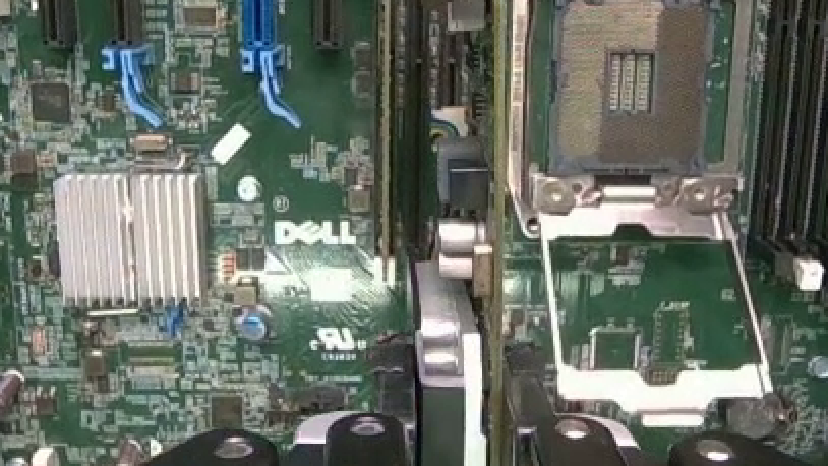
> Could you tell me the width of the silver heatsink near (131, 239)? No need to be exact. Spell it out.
forty-six millimetres
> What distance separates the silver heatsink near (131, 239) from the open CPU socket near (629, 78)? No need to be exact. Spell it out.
one hundred sixty-six millimetres
